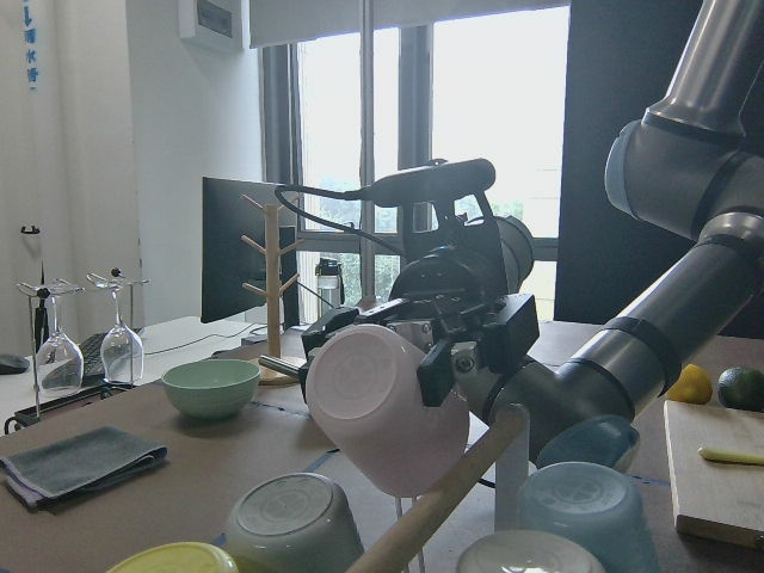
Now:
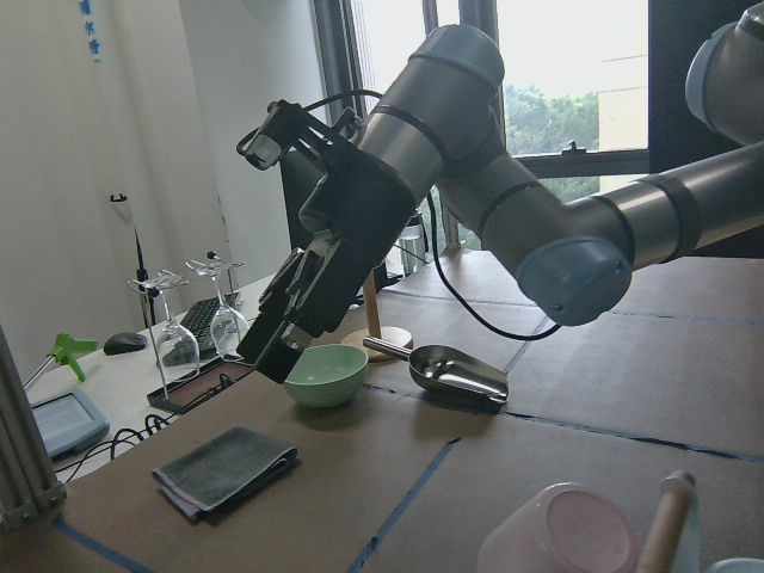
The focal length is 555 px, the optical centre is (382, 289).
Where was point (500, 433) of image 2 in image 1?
hidden
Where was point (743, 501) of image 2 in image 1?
hidden
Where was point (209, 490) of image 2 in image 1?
[58, 480]
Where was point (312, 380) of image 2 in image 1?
[198, 392]
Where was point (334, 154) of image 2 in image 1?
moved
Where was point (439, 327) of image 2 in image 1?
hidden
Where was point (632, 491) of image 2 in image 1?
hidden
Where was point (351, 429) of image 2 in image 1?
[230, 438]
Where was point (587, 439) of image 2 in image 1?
hidden
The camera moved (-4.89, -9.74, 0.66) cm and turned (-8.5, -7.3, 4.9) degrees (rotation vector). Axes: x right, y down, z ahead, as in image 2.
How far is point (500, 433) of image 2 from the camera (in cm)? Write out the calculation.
Same point in image 1: hidden, so can't triangulate
Depth by eye ≈ 72.7 cm
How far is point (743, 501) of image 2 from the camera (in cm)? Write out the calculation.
Same point in image 1: hidden, so can't triangulate
Depth by eye ≈ 56.0 cm
